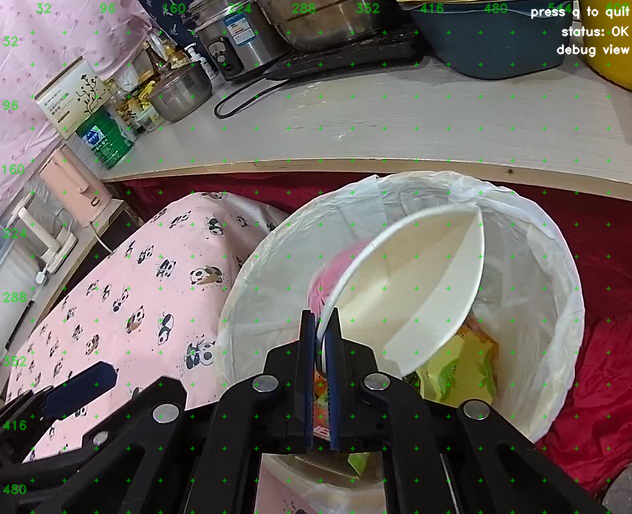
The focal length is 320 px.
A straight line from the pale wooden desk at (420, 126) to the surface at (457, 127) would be 4 cm long.
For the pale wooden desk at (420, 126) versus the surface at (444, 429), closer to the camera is the surface at (444, 429).
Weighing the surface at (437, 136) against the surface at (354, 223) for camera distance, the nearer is the surface at (437, 136).
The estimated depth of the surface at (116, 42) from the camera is 84 cm.
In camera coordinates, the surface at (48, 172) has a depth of 65 cm.
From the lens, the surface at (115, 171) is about 78 cm away.
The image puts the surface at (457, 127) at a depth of 25 cm.
